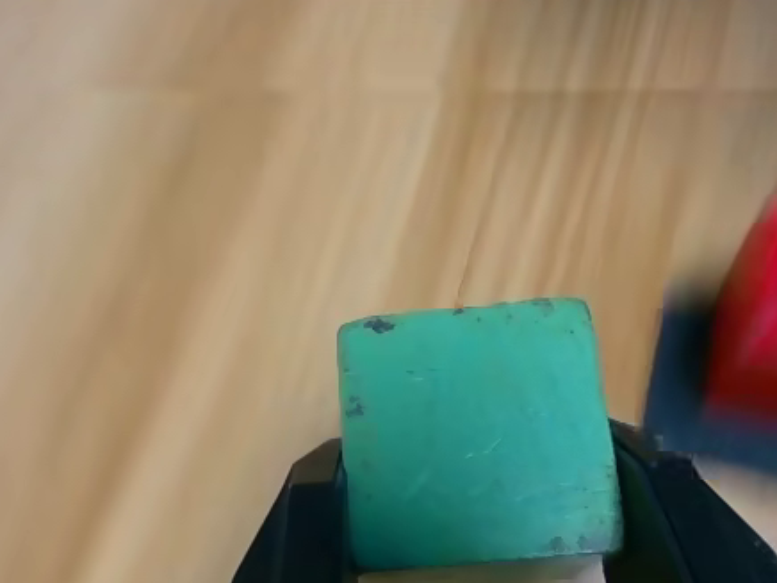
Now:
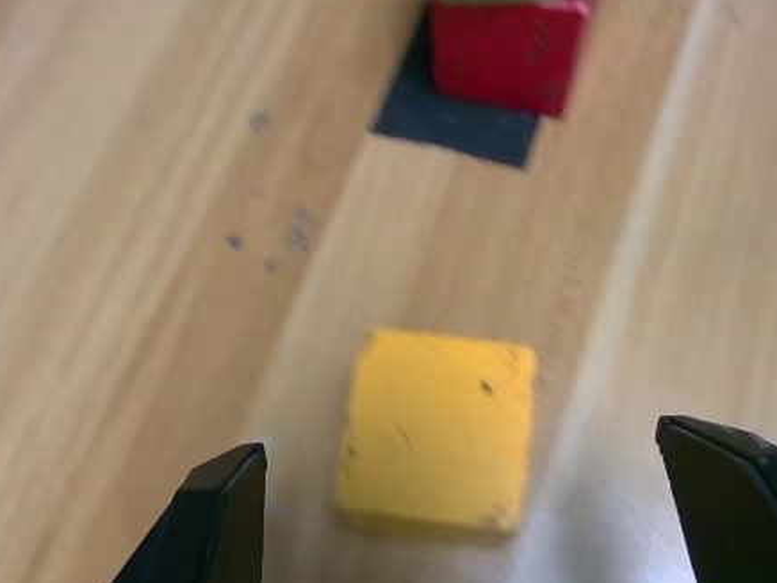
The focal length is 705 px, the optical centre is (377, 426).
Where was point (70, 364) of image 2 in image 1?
out of view
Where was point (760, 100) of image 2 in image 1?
out of view
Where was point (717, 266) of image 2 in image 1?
out of view
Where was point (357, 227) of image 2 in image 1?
hidden
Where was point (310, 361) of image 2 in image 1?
out of view
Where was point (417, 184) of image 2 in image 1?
hidden
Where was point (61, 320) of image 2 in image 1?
out of view
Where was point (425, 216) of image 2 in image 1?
hidden
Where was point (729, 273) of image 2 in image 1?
out of view
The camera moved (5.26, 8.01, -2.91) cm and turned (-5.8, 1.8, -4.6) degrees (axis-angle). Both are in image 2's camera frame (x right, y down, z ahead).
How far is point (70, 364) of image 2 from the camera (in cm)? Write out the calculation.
Match in image 1: out of view, so can't triangulate
Depth ~ 21.0 cm
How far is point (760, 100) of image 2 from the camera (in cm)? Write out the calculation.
Match in image 1: out of view, so can't triangulate
Depth ~ 20.9 cm
